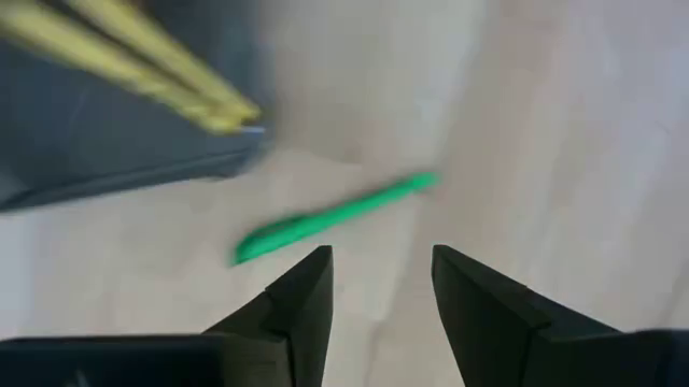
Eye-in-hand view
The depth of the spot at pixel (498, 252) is 237 mm.
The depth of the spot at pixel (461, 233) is 234 mm.
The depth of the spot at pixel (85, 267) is 231 mm.
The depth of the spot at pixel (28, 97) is 208 mm.
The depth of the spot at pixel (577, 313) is 63 mm.
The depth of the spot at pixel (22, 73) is 205 mm.
